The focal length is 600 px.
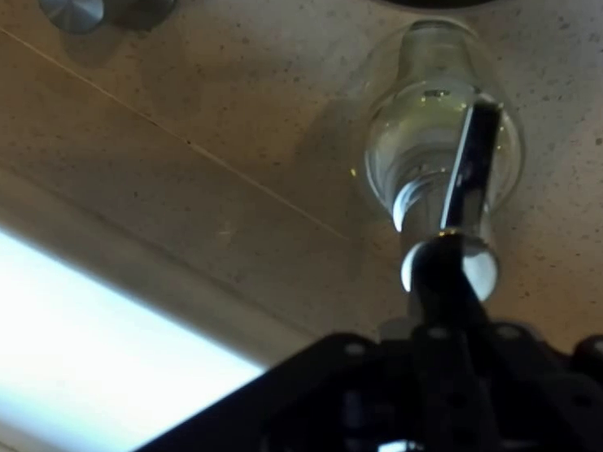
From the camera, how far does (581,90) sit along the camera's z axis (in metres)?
0.33

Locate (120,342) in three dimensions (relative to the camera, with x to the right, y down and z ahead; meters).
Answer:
(-0.069, 0.045, 0.231)

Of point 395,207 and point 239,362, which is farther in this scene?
point 239,362

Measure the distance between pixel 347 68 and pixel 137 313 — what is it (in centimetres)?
18.9

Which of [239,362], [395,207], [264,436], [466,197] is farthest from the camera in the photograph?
[239,362]

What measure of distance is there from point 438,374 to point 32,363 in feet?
0.63

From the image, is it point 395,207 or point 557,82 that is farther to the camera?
point 557,82

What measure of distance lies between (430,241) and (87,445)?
186 mm

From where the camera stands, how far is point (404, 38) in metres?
0.30

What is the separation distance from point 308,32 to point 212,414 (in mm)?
272

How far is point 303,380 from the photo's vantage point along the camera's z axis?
4.25 inches

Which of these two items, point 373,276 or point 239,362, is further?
point 373,276

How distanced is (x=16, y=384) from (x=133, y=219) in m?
0.09

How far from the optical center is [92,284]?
0.722ft

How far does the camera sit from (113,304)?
22.3 cm

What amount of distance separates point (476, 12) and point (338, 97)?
8.7 cm

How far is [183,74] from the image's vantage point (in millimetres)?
355

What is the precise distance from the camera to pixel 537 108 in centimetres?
33.3

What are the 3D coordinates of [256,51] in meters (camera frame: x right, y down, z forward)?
(-0.025, -0.098, 0.342)

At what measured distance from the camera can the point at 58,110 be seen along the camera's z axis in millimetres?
329

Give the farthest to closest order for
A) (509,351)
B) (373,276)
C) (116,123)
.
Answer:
(373,276) > (116,123) > (509,351)

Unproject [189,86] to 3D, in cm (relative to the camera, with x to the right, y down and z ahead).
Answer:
(-6.6, -8.2, 35.8)

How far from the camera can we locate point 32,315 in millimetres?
230
